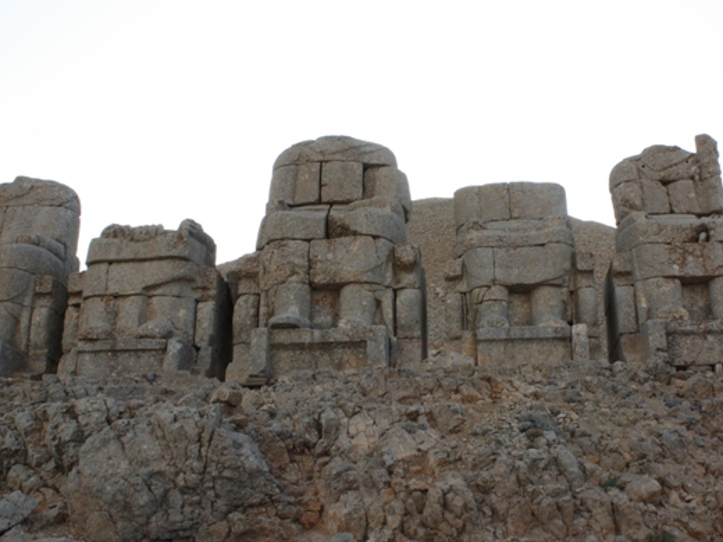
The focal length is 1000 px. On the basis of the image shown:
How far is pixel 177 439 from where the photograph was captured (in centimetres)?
833

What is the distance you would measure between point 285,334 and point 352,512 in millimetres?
3921

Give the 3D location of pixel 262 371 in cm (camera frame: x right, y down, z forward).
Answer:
(-109, 111, 1114)

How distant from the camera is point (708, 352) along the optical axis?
1110cm

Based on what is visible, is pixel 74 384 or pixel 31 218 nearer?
pixel 74 384

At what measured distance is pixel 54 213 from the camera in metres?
13.6

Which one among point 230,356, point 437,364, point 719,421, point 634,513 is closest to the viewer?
point 634,513

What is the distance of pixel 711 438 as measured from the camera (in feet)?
28.9

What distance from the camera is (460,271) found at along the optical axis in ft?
40.2

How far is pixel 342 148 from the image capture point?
13.3m

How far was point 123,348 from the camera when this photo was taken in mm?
11890

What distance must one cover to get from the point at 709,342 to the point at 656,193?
2.52 m

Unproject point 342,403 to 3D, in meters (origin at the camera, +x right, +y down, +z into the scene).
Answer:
(-0.17, 1.24, 9.38)

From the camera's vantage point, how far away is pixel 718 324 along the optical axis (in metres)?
11.1

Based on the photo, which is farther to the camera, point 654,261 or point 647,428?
point 654,261

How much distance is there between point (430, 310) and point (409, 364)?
18.9 meters

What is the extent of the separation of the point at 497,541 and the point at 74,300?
7291 mm

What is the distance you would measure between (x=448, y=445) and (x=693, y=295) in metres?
4.82

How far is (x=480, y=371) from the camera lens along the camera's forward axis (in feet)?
33.6

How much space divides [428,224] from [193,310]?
25.3 m

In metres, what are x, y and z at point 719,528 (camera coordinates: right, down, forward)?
(2.70, 1.95, 7.38)

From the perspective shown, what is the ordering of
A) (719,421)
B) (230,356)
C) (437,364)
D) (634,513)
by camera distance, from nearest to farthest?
1. (634,513)
2. (719,421)
3. (437,364)
4. (230,356)
